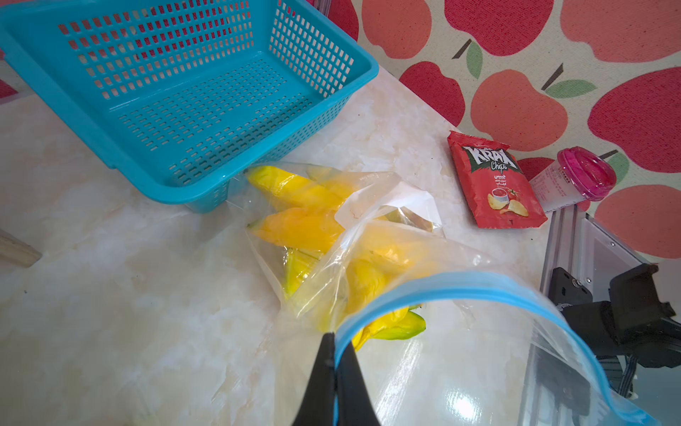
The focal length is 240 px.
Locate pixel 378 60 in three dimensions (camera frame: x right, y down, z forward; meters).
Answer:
(0.113, -0.373, 0.639)

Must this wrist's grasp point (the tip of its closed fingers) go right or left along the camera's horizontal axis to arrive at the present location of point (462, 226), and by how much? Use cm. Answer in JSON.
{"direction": "right", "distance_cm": 21.8}

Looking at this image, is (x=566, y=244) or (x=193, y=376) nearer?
(x=193, y=376)

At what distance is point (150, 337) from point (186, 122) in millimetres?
260

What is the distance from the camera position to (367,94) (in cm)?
50.5

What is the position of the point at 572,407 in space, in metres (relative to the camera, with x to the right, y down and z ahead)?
(0.319, 0.250, 0.320)

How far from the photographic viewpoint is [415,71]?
596 mm

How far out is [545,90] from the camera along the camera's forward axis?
0.466 metres

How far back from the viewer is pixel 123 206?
10.80 inches

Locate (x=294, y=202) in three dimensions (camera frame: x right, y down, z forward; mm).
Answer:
(-42, -6, 243)

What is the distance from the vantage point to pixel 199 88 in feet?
1.234

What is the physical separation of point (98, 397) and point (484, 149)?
62.6cm

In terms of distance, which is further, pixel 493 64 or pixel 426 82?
pixel 426 82

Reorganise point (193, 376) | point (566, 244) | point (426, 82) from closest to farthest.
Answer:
point (193, 376), point (566, 244), point (426, 82)

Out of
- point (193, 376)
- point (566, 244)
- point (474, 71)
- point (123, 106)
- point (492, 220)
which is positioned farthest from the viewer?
point (474, 71)

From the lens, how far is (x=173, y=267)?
26.1 centimetres

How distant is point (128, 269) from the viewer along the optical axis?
248 millimetres

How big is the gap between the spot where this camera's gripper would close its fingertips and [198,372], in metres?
0.210

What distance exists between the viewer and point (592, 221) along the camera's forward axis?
1.748 ft

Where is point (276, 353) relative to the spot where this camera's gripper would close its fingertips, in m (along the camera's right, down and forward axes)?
(-0.063, 0.092, 0.156)

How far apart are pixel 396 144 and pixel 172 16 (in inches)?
15.08

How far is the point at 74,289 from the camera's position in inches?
9.02

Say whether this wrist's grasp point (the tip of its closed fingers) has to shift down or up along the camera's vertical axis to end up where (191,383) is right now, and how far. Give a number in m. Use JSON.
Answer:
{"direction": "down", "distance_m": 0.102}

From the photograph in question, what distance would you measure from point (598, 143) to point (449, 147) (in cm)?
28.2

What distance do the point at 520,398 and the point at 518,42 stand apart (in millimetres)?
556

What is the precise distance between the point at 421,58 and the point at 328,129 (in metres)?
0.333

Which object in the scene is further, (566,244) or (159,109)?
(566,244)
